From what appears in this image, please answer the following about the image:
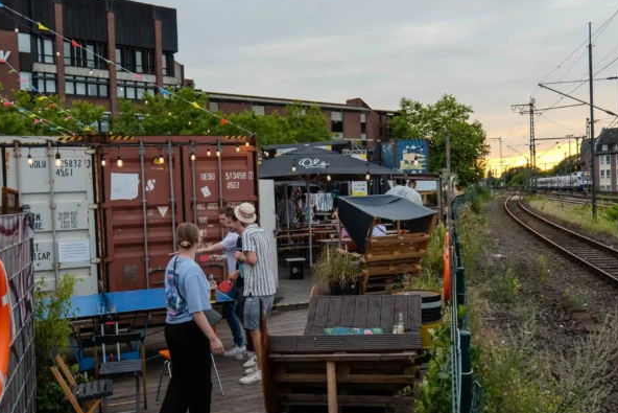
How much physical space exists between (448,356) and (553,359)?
13.3ft

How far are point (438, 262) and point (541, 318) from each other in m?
2.41

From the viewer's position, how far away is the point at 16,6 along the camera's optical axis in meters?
45.3

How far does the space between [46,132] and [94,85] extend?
23194 millimetres

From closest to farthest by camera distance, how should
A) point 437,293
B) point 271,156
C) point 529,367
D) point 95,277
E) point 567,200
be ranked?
point 529,367
point 437,293
point 95,277
point 271,156
point 567,200

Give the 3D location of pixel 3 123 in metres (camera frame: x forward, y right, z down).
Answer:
(27.40, -13.25, -3.58)

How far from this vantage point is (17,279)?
4428mm

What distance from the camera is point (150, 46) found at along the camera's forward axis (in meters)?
53.1

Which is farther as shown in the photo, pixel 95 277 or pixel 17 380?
pixel 95 277

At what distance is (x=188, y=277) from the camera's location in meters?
5.12

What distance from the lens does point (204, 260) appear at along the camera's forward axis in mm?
9707

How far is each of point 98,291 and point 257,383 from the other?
3.94 m

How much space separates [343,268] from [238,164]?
2.52 m

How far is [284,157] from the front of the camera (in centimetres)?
1463

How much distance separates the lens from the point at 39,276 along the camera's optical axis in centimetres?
953

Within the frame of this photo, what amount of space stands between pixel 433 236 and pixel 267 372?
960cm

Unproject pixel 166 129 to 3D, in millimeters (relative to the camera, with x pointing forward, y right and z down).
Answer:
(33306, -7554, -4101)

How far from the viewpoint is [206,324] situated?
5.01 m

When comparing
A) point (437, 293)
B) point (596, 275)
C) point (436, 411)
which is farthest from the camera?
point (596, 275)

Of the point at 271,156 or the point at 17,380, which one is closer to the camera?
the point at 17,380

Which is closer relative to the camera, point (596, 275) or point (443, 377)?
point (443, 377)

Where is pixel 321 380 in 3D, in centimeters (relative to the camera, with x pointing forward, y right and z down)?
(549, 11, 152)

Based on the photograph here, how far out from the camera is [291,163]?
1411 centimetres
